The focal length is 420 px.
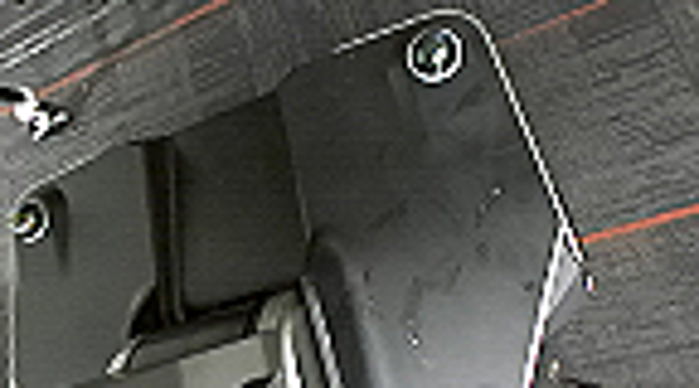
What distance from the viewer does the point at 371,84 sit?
44.6cm

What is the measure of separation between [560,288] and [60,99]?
1.039m

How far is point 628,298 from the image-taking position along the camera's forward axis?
2.004ft

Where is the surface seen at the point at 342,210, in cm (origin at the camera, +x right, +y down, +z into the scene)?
(-0.7, 1.7, 42.6)

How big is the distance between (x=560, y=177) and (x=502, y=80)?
1.028ft

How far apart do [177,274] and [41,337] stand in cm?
19.2

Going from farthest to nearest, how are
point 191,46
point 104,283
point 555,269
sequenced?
1. point 191,46
2. point 104,283
3. point 555,269

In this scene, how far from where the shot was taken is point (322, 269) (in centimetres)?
41.6

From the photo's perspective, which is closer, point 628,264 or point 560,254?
point 560,254

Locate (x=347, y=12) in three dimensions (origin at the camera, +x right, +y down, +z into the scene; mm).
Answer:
(-4, -329, 766)

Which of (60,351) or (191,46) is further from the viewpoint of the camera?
(191,46)

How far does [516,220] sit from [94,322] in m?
0.480

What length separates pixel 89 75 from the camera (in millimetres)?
917

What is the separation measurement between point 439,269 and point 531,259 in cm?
7.9

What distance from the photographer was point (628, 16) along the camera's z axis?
636 millimetres

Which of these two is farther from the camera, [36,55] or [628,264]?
[36,55]

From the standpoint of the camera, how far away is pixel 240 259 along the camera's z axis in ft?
1.590

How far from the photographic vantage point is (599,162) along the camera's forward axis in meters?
0.633

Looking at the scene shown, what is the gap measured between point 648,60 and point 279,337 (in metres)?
0.659

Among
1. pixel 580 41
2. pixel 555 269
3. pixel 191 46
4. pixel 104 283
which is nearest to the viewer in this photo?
pixel 555 269

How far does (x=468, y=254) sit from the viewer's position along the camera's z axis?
37.9 cm

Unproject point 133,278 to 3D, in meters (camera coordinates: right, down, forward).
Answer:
(-0.250, 0.099, 0.493)

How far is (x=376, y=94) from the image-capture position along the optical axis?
442mm
